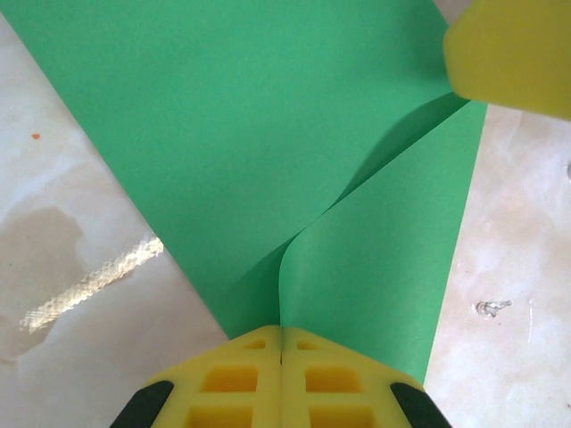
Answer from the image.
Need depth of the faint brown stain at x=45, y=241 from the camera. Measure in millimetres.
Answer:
83 mm
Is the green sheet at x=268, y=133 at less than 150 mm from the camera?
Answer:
yes
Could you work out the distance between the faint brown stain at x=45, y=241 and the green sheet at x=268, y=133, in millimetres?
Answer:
60 mm
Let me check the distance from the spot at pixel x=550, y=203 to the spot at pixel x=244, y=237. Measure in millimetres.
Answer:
96 mm
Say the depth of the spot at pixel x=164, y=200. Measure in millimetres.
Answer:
88 mm
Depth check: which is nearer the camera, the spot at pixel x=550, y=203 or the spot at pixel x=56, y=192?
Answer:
the spot at pixel x=56, y=192
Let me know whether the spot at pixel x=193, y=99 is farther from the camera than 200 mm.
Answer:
no
